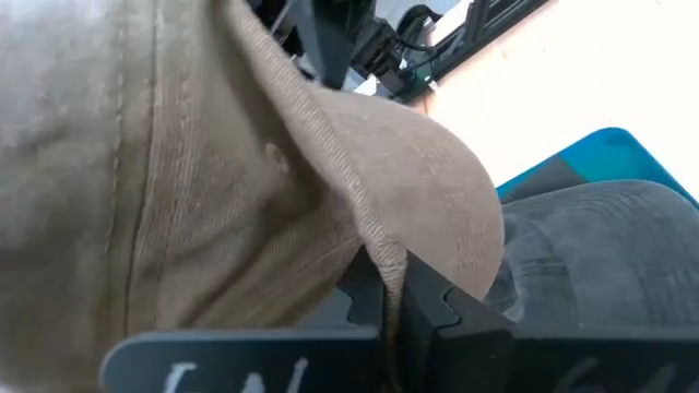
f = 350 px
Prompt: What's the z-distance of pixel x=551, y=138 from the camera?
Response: about 42.2 centimetres

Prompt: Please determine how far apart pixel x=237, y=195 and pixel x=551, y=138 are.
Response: about 42.3 centimetres

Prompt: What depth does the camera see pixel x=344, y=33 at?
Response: about 20.2 centimetres

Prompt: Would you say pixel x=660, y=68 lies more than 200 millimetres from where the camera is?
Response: yes

